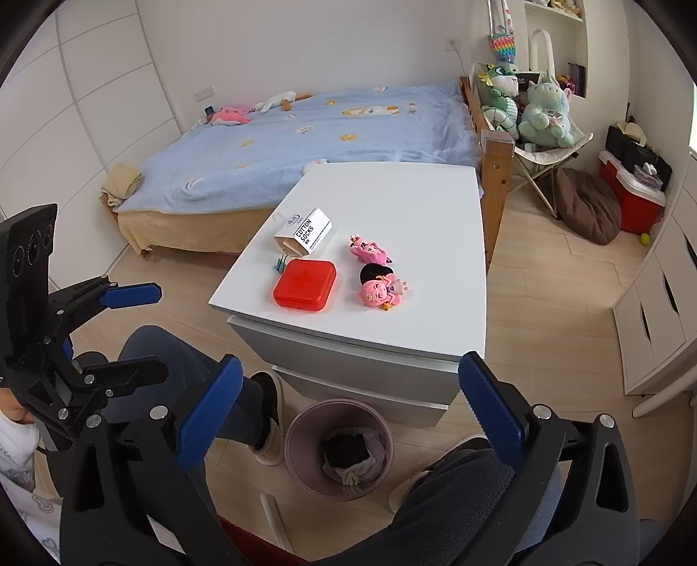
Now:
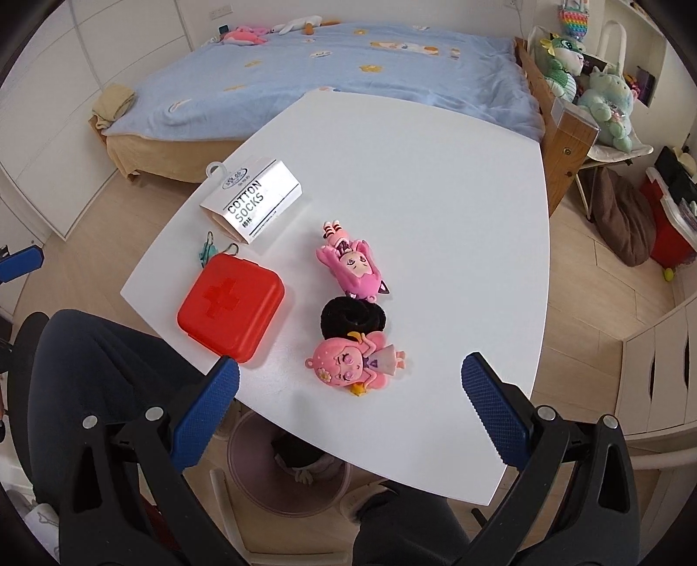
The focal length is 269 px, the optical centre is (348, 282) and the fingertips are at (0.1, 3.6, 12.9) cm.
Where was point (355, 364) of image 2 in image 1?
[383, 288]
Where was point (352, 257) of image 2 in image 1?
[370, 247]
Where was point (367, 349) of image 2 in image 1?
[386, 282]
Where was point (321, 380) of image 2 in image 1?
[366, 305]
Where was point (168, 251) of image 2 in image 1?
[247, 270]
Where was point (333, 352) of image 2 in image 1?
[370, 284]
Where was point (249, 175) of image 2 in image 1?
[302, 217]
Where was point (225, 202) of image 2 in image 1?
[293, 231]
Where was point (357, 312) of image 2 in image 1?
[377, 270]
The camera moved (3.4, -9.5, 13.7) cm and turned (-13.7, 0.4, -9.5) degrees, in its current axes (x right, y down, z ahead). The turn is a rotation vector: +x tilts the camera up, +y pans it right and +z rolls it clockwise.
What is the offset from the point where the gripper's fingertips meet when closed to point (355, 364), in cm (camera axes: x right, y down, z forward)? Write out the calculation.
Same point in image 1: (383, 288)
Lens distortion: small
Corrected for the turn = (383, 288) rotated by (13.7, -0.4, 9.5) degrees = (386, 229)
Shift in y = 229 − 364 = -135 px
Pixels from centre = 229 − 282 = -53 px
Depth = (focal length × move down − pixels from centre × move ahead) ÷ shift = (269 × (-9.5) − (-53) × 13.7) ÷ (-135) = (-2555.5 − (-726.1)) ÷ (-135) = -1829.4 ÷ (-135) = 13.6 cm
Right of the camera ≈ 0.4 cm
Down from the camera ≈ 4.3 cm
Offset = (right, down, depth) − fingertips = (0.4, 4.3, 13.6) − (0.1, 3.6, 12.9) = (0.3, 0.7, 0.7) cm
Between the fingers? yes
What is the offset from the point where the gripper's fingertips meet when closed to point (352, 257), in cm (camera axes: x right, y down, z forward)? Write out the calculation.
Same point in image 1: (370, 247)
Lens distortion: small
Corrected for the turn = (370, 247) rotated by (13.7, -0.4, 9.5) degrees = (381, 183)
Shift in y = 183 − 257 = -74 px
Pixels from centre = 183 − 282 = -99 px
Depth = (focal length × move down − pixels from centre × move ahead) ÷ shift = (269 × (-9.5) − (-99) × 13.7) ÷ (-74) = (-2555.5 − (-1356.3)) ÷ (-74) = -1199.2 ÷ (-74) = 16.2 cm
Right of the camera = (x − centre x) × depth ÷ focal length = (352 − 348) × 16.2 ÷ 269 = 0.2 cm
Down from the camera = (y − centre y) × depth ÷ focal length = (257 − 282) × 16.2 ÷ 269 = -1.5 cm
Offset = (right, down, depth) − fingertips = (0.2, -1.5, 16.2) − (0.1, 3.6, 12.9) = (0.1, -5.1, 3.3) cm
Between the fingers? no
